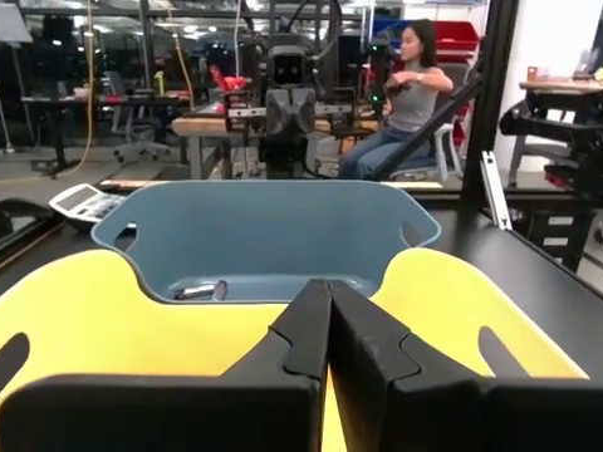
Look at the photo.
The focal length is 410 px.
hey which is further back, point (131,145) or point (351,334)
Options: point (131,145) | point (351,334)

point (131,145)

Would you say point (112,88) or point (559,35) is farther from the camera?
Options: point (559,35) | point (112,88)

point (112,88)

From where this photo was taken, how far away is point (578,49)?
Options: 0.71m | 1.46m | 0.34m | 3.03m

3.03m

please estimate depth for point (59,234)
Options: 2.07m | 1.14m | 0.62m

0.62m

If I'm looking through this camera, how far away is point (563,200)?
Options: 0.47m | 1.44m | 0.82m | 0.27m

0.82m

